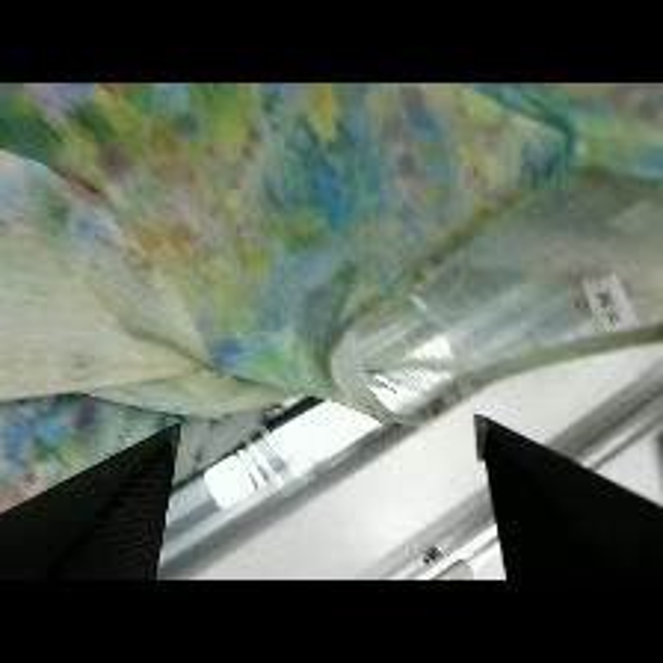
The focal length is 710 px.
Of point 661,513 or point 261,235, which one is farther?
point 261,235

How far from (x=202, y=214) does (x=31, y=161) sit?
0.247 feet

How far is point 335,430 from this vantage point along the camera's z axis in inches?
15.30

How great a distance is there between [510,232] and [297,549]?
0.710 ft

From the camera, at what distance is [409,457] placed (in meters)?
0.41

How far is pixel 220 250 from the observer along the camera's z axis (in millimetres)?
328

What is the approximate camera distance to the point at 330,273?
1.181ft

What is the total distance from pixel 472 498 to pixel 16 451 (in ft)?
0.89

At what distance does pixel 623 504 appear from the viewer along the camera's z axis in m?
0.09

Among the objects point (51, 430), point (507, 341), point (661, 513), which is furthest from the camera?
point (507, 341)

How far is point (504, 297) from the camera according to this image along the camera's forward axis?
0.41 m

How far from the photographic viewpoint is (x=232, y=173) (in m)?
0.32

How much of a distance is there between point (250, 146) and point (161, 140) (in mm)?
41

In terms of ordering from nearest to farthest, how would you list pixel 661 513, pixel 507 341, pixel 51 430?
pixel 661 513
pixel 51 430
pixel 507 341

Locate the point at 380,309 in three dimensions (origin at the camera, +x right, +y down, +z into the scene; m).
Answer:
(0.038, -0.018, 0.382)

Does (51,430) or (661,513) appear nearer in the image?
(661,513)

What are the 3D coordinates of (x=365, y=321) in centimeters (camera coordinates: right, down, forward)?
(3.0, -1.2, 37.8)

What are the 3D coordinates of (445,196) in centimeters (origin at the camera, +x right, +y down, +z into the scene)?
(7.3, -7.9, 38.1)

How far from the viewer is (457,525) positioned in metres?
0.44

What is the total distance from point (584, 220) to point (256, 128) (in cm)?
21.0

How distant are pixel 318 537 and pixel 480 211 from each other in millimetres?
204

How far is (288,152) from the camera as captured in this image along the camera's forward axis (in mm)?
332

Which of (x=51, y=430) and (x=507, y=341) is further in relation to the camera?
(x=507, y=341)
